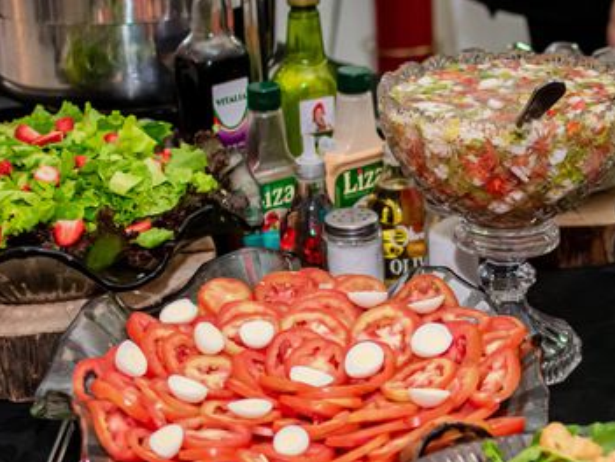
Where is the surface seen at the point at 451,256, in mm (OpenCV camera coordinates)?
(163, 29, 1640)

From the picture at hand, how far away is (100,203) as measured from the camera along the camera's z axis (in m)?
1.65

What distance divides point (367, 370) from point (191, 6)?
795mm

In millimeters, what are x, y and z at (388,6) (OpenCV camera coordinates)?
(248, -689, 4477)

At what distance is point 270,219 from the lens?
1742mm

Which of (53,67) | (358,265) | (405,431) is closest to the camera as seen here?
(405,431)

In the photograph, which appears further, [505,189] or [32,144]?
[32,144]

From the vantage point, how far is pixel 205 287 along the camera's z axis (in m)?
1.48

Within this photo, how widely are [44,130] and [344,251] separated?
472mm

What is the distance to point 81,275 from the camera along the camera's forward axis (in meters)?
1.63

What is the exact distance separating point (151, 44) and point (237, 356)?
2.41 ft

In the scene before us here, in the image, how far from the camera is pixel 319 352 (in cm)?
131

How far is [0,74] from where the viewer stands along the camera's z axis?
81.7 inches

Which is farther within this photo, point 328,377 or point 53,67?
point 53,67

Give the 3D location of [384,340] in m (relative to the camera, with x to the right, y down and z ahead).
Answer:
(0.07, 0.10, 1.35)

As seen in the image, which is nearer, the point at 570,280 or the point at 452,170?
the point at 452,170

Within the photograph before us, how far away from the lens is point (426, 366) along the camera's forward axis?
1.30m

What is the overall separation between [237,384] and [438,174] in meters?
0.31

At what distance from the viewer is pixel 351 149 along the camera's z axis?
68.9 inches

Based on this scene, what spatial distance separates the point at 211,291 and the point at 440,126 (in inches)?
11.3

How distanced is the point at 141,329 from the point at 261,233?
36 centimetres

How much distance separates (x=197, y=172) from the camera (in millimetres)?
1724

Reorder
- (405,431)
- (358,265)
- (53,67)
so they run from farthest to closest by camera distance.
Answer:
(53,67) → (358,265) → (405,431)
